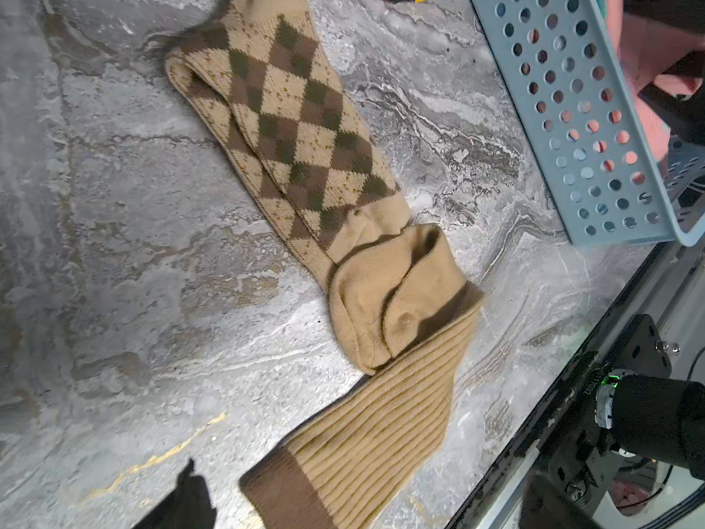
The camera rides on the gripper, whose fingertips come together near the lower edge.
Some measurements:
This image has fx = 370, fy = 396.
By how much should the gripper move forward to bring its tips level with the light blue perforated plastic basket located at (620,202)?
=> Around 0.216 meters
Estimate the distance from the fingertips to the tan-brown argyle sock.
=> Around 0.194 meters
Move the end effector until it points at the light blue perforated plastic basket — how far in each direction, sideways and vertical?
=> Right by 0.192 meters and up by 0.016 meters
